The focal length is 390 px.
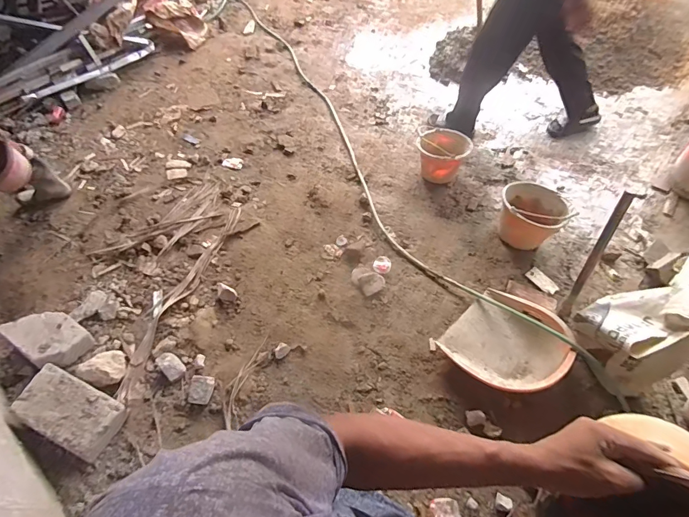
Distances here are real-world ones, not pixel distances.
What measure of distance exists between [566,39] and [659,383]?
161.8 centimetres

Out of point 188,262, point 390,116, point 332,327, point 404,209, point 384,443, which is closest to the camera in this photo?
point 384,443

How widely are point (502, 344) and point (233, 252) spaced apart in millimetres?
1275

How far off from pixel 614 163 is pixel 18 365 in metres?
3.109

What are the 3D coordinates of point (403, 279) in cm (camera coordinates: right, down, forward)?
(26.8, 9.8, 180.6)

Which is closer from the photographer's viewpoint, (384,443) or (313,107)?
(384,443)

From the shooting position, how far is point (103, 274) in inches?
72.80

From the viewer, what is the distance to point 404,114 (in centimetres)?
257.9

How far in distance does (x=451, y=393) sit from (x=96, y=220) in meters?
1.911

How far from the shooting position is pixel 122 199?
2.096m

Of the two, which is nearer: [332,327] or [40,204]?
[332,327]

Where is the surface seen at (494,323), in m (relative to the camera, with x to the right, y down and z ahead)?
(0.619, 0.268, 1.640)

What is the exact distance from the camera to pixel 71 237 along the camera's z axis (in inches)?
77.44

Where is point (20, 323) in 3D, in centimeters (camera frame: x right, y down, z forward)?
(-134.3, 26.8, 160.1)

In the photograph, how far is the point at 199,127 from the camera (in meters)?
2.481

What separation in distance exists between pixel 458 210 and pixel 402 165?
43.5 centimetres

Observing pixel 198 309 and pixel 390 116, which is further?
pixel 390 116

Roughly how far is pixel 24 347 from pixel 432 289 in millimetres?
1673

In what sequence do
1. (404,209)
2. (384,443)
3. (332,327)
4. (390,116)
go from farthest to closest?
(390,116) > (404,209) > (332,327) > (384,443)

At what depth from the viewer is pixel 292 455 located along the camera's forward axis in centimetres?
30.4

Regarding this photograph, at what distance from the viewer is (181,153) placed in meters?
2.343

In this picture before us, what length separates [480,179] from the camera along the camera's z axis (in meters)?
2.214

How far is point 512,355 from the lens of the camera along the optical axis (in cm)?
156.9
